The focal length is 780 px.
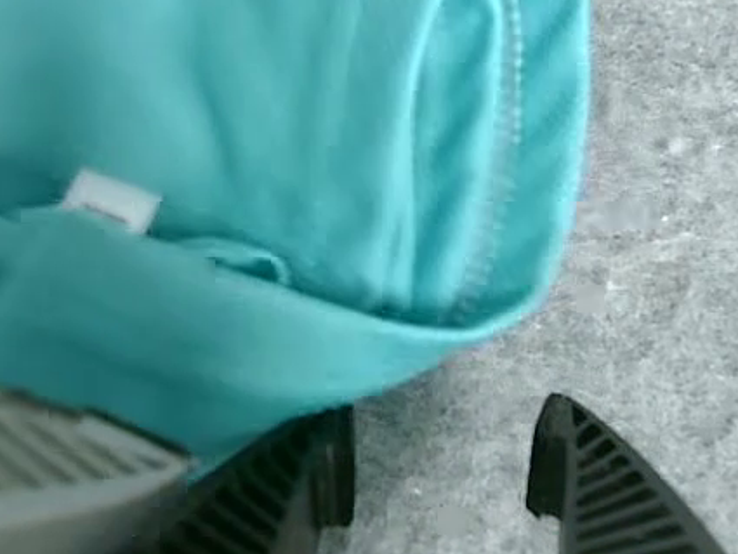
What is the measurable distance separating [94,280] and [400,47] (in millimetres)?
55

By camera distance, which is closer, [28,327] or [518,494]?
[28,327]

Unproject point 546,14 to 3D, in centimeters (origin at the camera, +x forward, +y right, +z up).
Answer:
(12.4, 2.8, 4.2)

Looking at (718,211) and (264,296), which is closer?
(264,296)

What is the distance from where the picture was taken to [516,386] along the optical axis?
160 mm

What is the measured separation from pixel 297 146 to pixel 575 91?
45 mm

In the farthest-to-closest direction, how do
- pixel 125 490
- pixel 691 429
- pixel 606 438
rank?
pixel 691 429 > pixel 606 438 > pixel 125 490

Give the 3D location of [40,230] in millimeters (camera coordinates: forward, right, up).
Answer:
(121, -48, 7)

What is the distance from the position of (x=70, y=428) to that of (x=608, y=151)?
12.9 cm

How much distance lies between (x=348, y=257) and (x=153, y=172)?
0.115 ft

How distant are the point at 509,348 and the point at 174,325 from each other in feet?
0.246

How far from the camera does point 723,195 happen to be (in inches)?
6.58

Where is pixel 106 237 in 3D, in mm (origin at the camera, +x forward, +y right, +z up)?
(118, -37, 6)

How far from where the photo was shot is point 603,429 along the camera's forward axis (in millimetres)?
114

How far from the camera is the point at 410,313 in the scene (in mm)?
126

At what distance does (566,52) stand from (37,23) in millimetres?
87

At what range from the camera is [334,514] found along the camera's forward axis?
0.382 ft

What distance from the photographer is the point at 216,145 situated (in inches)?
5.06

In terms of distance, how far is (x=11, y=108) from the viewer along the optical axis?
139mm

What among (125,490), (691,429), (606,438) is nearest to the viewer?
(125,490)

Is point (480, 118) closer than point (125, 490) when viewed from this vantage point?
No

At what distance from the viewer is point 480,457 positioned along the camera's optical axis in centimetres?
15.6

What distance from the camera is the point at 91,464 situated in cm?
8.8
